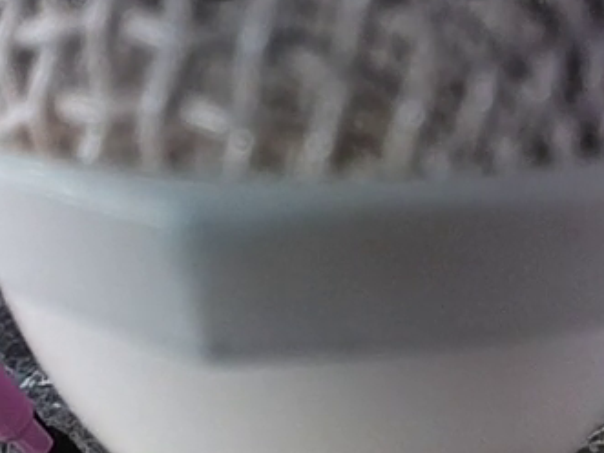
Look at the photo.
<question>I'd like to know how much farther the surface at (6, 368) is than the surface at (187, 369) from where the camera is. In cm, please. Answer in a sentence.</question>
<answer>I'd say 62.1 centimetres.</answer>
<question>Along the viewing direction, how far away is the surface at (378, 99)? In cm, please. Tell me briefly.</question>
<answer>Approximately 3.9 centimetres.</answer>
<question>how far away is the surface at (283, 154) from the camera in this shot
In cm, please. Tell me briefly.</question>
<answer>Roughly 4.0 centimetres from the viewpoint.</answer>
